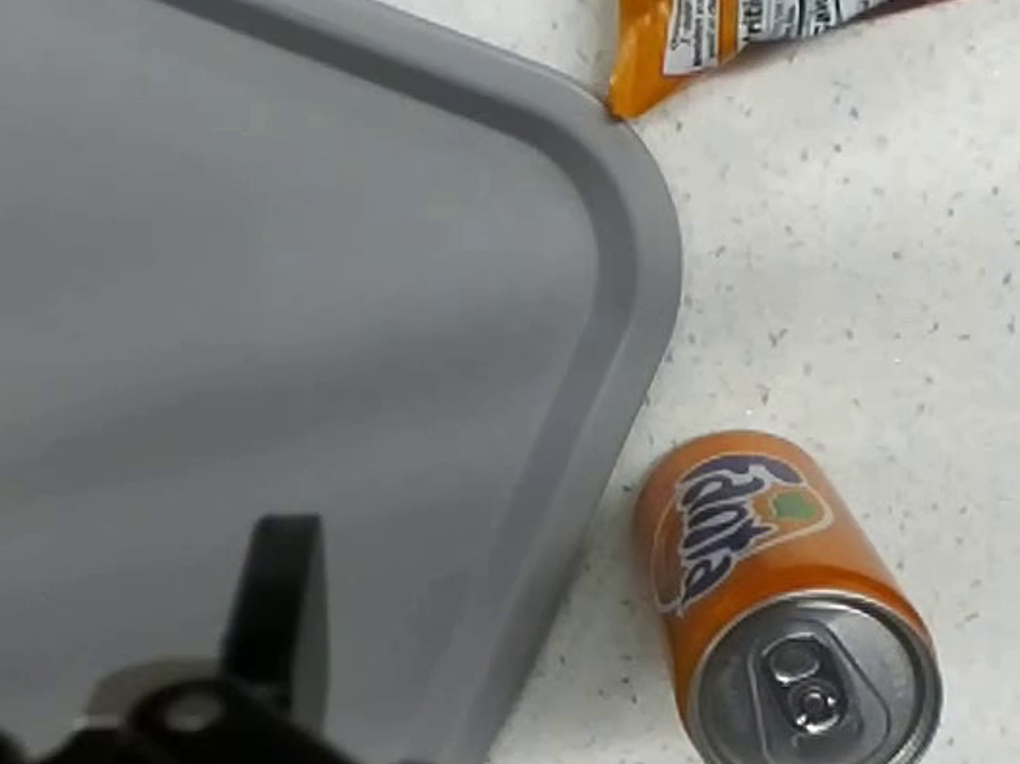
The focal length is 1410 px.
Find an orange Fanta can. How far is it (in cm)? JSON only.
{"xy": [769, 559], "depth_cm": 30.8}
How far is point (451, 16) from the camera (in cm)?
36.0
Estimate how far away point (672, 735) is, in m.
0.42
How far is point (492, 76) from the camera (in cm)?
34.8
